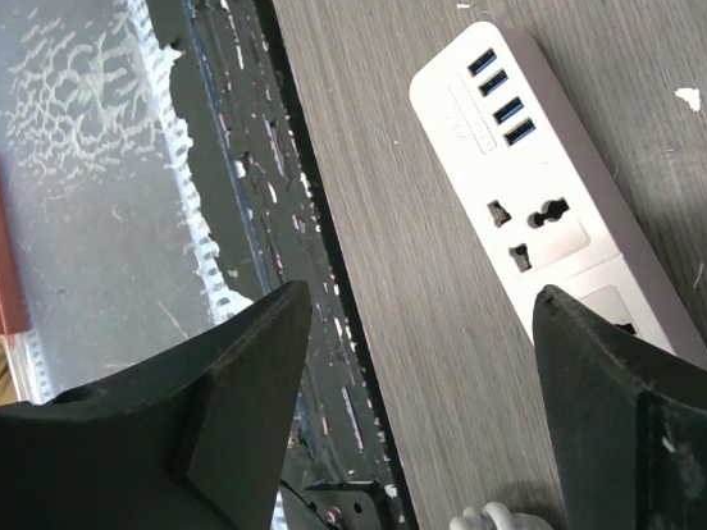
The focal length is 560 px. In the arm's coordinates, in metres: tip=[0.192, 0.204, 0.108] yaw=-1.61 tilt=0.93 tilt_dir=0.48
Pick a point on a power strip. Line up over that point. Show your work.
Power strip: at (550, 215)
Spot straight below the gripper: (527, 260)
Offset right in the picture ≈ 0.007 m
Offset up in the picture ≈ 0.017 m
Picture right, in the arm's axes = (cos(yaw), sin(yaw)) = (cos(-1.61), sin(-1.61)) = (-0.039, -0.999)
Picture up, in the arm's axes = (-sin(yaw), cos(yaw)) = (0.999, -0.039)
Move = offset right * picture right + offset up * picture up = 0.007 * (-0.039, -0.999) + 0.017 * (0.999, -0.039) = (0.017, -0.008) m
Goal = tip + move = (0.192, 0.204) + (0.017, -0.008) = (0.209, 0.196) m
Length of the move = sqrt(0.017^2 + (-0.008)^2) = 0.019 m
Lined up to begin with (within 0.02 m)? 0.019 < 0.02, so yes
